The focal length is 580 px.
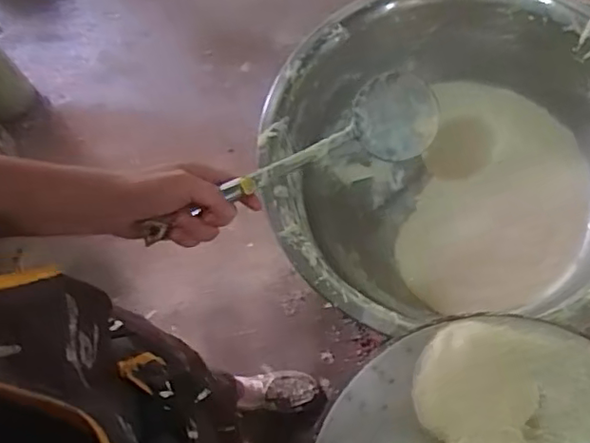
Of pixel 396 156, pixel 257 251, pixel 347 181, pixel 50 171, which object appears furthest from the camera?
pixel 257 251

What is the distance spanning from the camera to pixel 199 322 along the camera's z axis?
1537 mm

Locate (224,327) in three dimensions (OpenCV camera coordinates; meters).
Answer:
(-0.178, 0.273, 1.509)

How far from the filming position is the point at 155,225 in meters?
0.51

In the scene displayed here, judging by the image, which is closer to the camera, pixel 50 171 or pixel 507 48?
pixel 50 171

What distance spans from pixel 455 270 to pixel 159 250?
0.95 metres

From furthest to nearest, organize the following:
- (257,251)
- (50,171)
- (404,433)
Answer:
(257,251) > (404,433) > (50,171)

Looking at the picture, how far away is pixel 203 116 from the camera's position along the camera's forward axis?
177.0 cm

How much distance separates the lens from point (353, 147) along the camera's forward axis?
0.99 m

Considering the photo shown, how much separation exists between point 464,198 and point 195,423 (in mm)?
569

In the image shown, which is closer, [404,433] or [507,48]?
[404,433]

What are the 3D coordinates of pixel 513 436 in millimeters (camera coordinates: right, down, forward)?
(213, 211, 537)

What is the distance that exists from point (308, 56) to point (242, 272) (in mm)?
796

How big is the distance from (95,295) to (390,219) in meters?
0.57

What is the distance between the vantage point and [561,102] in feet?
3.03

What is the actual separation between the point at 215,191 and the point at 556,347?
380 mm

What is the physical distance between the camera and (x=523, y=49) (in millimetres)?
910

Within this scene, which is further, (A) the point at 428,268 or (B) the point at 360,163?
(B) the point at 360,163

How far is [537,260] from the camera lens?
838mm

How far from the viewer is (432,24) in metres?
0.92

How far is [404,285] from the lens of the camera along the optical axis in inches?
34.62

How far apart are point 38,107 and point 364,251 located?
135.8 centimetres

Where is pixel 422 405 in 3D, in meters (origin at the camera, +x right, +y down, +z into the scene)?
(0.130, 0.188, 0.573)
